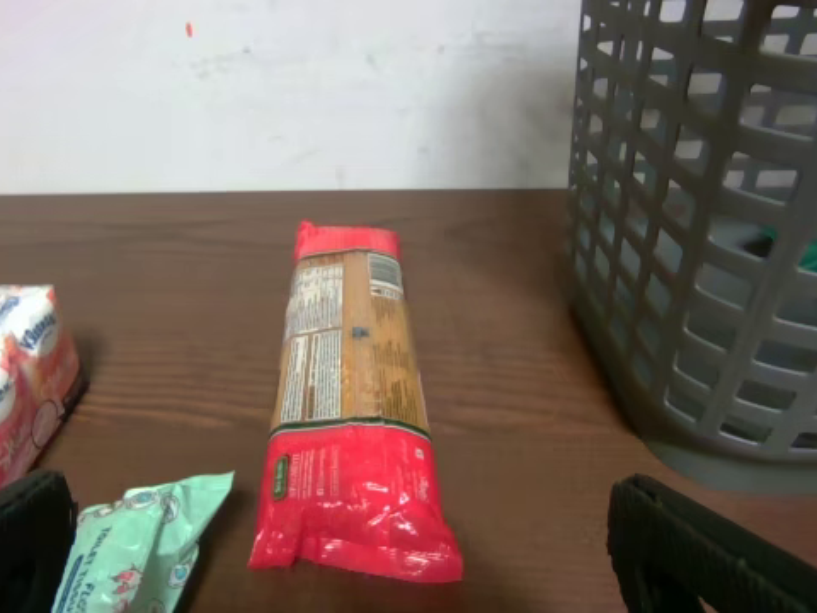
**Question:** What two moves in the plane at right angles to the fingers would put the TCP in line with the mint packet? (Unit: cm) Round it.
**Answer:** Left: 8 cm / down: 10 cm.

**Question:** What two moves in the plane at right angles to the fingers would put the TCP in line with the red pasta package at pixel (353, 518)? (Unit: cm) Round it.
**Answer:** Right: 1 cm / down: 12 cm.

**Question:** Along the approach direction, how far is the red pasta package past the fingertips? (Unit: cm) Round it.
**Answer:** 11 cm.

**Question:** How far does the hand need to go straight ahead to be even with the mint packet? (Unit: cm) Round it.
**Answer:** 8 cm.

